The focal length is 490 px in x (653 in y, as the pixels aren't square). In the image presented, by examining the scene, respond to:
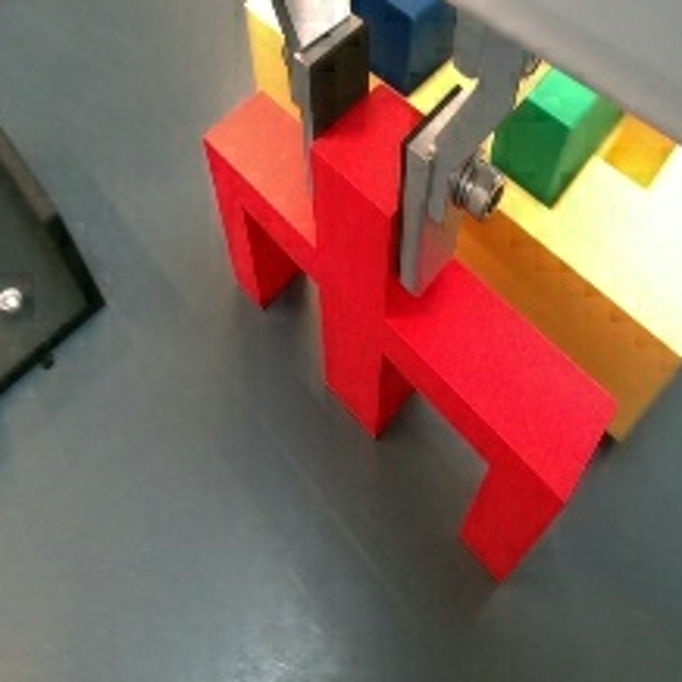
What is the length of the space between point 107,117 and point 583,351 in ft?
0.915

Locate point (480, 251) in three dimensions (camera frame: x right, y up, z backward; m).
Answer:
(0.058, 0.028, -0.203)

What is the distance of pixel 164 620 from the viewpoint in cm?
17.8

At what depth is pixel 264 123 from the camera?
0.651 ft

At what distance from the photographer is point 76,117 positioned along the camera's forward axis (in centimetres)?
29.4

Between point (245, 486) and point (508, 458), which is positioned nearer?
point (508, 458)

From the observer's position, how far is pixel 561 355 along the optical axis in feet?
0.492

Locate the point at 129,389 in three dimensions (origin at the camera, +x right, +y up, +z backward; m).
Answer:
(-0.093, -0.016, -0.217)

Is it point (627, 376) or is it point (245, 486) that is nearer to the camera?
point (627, 376)

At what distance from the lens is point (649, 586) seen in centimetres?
17.9

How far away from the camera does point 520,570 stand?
182 mm

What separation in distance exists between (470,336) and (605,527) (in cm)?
9.0

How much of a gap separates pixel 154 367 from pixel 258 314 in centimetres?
4.9

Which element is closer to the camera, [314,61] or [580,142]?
[314,61]

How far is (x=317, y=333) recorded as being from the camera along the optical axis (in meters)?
0.227

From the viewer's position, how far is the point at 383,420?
7.91 inches

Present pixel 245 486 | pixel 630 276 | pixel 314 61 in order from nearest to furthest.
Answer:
pixel 314 61
pixel 630 276
pixel 245 486

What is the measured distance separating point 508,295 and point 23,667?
0.682ft

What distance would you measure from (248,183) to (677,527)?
0.637 feet

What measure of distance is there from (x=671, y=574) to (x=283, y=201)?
179 millimetres

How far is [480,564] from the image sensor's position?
183 mm

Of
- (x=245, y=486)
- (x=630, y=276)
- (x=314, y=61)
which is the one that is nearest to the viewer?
(x=314, y=61)

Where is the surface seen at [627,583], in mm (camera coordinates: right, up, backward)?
(106, -68, -180)
